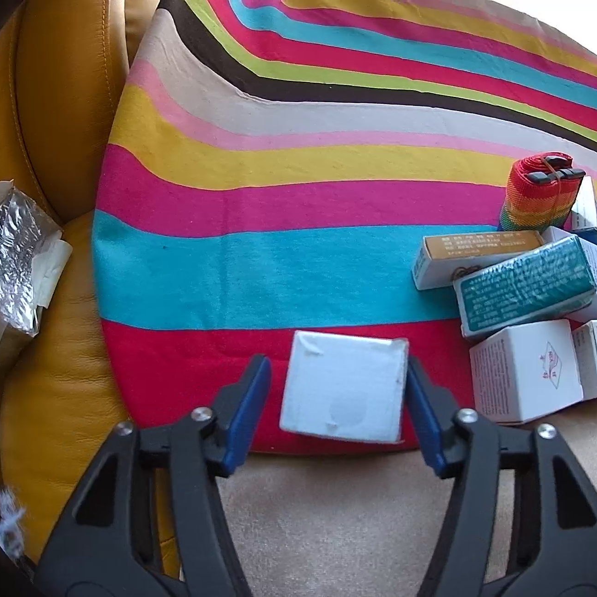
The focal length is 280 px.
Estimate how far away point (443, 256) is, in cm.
12.8
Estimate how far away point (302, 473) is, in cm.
11.3
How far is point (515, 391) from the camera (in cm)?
9.0
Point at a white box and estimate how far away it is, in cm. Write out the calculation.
Pixel: (345, 387)
Opposite edges: (285, 381), (404, 393)
Size in pixels = √((404 − 285)² + (393 − 381)²) = 120 px
True size ≈ 4.4 cm
Distance = focal length × true size / size in pixels = 280 × 4.4 / 120 = 10.3 cm
